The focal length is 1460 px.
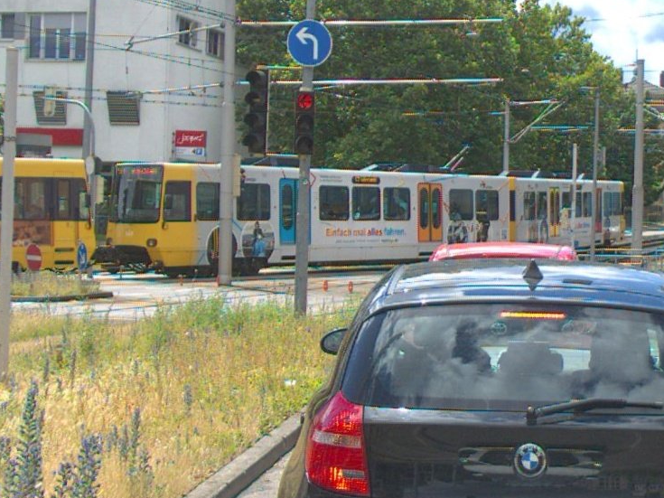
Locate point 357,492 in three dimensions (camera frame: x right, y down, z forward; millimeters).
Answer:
(79, 714, 4524)

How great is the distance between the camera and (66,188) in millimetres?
42927

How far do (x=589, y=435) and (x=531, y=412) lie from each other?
188mm

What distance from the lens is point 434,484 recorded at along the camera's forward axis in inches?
176

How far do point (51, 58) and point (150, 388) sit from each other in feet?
201

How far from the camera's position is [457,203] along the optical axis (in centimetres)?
5538

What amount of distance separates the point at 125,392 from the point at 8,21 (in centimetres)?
6218

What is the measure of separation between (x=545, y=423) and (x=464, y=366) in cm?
76

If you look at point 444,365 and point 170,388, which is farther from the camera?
point 170,388

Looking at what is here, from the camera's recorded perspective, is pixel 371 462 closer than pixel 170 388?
Yes

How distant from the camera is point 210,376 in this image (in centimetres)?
1151

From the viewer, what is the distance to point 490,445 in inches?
174

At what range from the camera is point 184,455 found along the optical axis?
8896 millimetres

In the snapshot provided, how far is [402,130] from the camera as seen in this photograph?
70649 mm

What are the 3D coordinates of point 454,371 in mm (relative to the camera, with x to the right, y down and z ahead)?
(424, 402, 4994)

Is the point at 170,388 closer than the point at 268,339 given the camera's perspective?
Yes

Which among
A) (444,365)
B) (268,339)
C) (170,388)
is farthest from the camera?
(268,339)

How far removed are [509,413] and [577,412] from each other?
0.21 metres

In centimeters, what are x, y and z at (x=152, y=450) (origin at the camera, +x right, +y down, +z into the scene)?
(-108, 116, 896)

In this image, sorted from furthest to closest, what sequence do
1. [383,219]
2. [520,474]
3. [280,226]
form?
1. [383,219]
2. [280,226]
3. [520,474]

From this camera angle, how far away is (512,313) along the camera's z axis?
4536 mm

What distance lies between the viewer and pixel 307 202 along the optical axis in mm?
49147

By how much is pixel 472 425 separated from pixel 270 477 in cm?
489
